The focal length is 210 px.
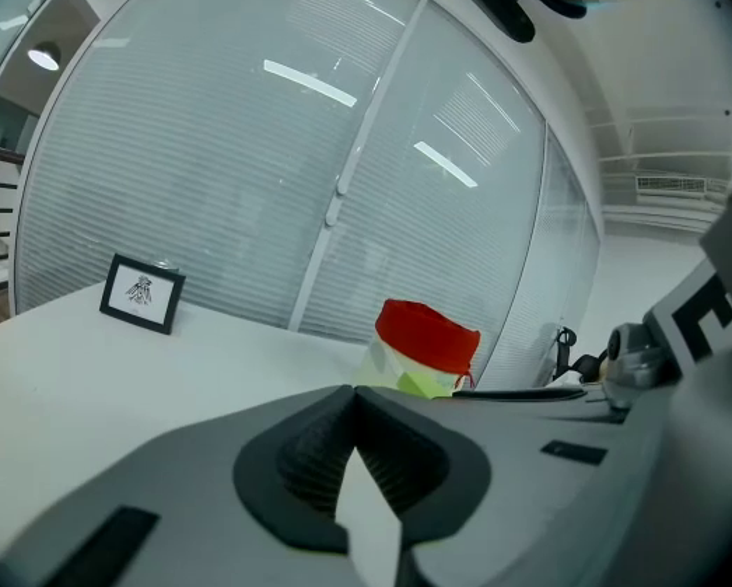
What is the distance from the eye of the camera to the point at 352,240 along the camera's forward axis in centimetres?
59.9

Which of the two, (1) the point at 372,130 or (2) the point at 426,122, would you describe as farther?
(2) the point at 426,122

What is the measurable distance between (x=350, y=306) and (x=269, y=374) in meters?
0.356

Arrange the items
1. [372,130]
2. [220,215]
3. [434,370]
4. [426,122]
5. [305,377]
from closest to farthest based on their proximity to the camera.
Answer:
1. [434,370]
2. [305,377]
3. [220,215]
4. [372,130]
5. [426,122]

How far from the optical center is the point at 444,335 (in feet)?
0.927

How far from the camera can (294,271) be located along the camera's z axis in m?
0.557

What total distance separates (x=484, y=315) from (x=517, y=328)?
1.301ft

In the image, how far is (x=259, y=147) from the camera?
433 millimetres

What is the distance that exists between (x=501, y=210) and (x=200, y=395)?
116.4 centimetres

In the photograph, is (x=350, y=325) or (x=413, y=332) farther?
(x=350, y=325)

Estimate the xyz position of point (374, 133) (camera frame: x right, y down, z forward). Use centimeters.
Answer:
(3.1, -48.3, 54.0)

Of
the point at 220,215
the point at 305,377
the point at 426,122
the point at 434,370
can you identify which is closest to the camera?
the point at 434,370

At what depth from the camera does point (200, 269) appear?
45.1 centimetres

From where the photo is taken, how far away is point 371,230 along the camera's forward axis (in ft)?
2.021

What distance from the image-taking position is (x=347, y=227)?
585 mm

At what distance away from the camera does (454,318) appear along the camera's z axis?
86.0 cm

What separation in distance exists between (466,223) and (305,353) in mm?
740

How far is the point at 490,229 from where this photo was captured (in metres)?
0.834

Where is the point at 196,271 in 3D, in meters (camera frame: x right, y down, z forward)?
(-0.434, -0.052, 0.447)

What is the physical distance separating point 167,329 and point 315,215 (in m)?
0.437

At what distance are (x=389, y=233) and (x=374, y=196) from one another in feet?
0.401

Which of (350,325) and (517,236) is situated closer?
(350,325)

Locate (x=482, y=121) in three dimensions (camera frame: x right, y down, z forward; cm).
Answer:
(51.9, -73.4, 69.0)
